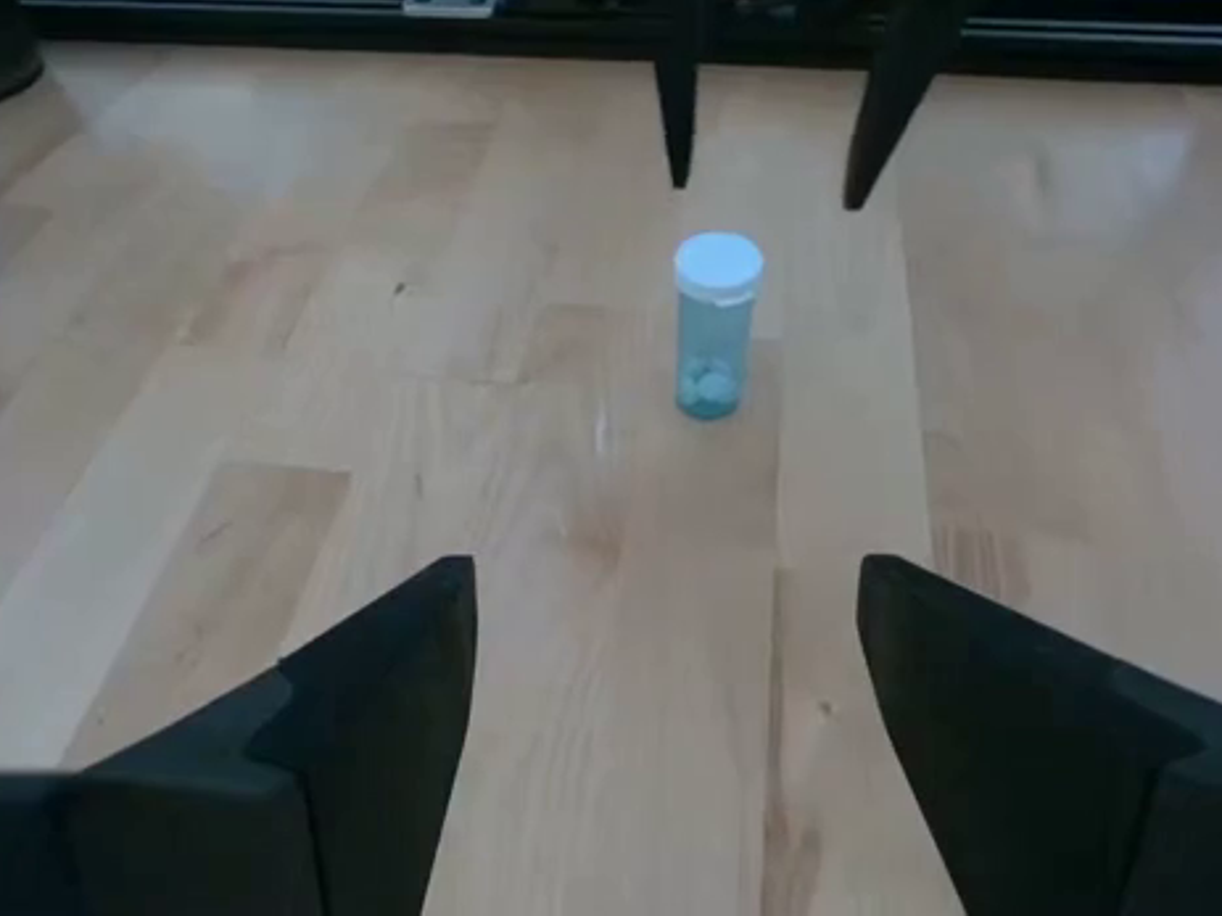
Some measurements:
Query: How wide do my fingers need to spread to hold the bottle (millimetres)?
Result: About 22 mm.
